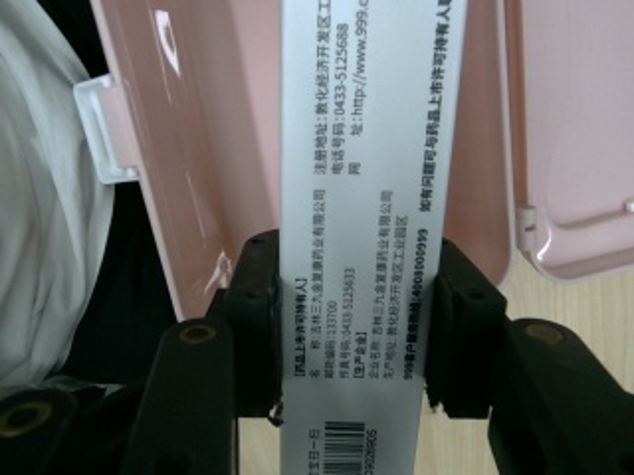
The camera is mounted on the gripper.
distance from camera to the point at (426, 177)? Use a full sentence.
The distance from the camera to the point at (426, 177) is 3 inches.
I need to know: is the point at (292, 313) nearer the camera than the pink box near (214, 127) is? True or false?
True.
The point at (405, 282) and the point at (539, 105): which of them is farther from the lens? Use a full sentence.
When the point at (405, 282) and the point at (539, 105) are compared by camera distance, the farther is the point at (539, 105).
